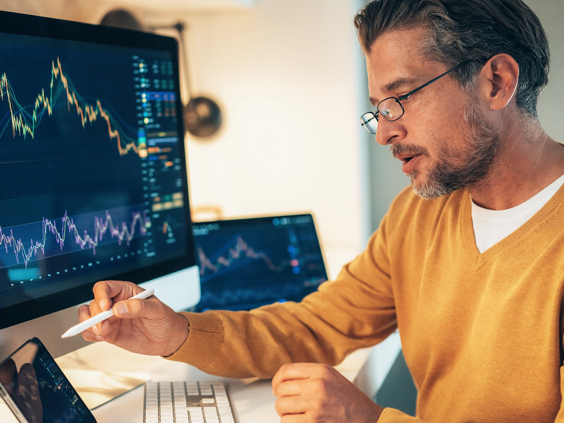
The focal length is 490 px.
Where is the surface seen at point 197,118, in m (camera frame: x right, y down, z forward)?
(-0.29, -0.32, 1.67)

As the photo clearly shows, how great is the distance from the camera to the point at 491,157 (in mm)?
850

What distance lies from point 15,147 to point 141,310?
286 millimetres

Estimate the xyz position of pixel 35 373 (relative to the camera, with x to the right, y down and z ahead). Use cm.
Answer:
(-31, 21, 61)

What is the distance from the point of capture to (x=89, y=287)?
0.77m

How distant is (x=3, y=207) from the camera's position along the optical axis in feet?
2.14

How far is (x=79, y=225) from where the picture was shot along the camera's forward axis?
2.49ft

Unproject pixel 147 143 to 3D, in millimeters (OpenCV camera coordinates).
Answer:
(-250, -126, 895)

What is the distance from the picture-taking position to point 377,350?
3.51ft

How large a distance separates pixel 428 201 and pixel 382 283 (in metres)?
0.19

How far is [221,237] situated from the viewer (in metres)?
1.23

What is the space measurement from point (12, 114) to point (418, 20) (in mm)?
648

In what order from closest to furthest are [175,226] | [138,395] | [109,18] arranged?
[138,395] < [175,226] < [109,18]

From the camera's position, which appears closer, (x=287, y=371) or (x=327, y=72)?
(x=287, y=371)

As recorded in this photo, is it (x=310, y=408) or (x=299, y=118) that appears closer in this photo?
(x=310, y=408)

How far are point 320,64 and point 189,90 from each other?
1.47ft

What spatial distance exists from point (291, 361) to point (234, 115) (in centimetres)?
108

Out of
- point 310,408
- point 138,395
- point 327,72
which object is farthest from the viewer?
point 327,72

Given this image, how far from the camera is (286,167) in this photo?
1.74 meters

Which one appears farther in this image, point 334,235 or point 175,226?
point 334,235

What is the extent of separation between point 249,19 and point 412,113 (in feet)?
3.35

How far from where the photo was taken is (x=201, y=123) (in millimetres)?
1679

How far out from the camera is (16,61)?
67 cm
